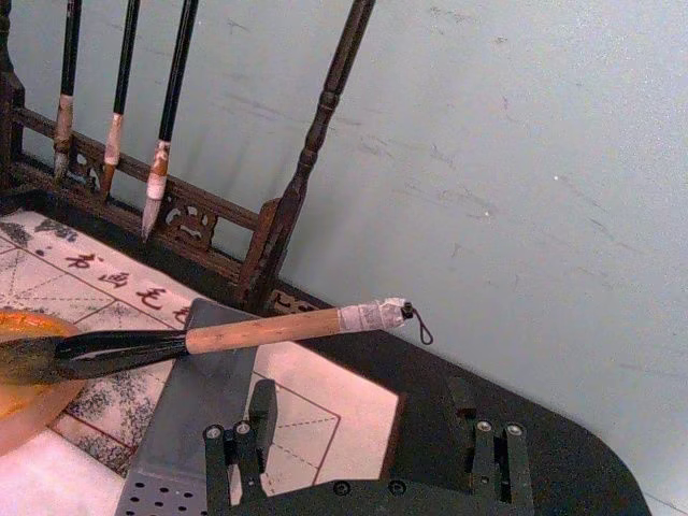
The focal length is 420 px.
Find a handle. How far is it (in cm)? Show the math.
Pixel: (378, 314)
Edge pixels: (186, 345), (401, 311)
Size in the image = √((401 − 186)² + (345 − 311)²) = 218 px
Actual size ≈ 11.1 cm
Depth = focal length × actual size ÷ size in the image = 420 × 11.1 ÷ 218 = 21.4 cm
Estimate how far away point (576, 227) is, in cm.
36.4
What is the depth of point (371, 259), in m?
0.428
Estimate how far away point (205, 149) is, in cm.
43.6
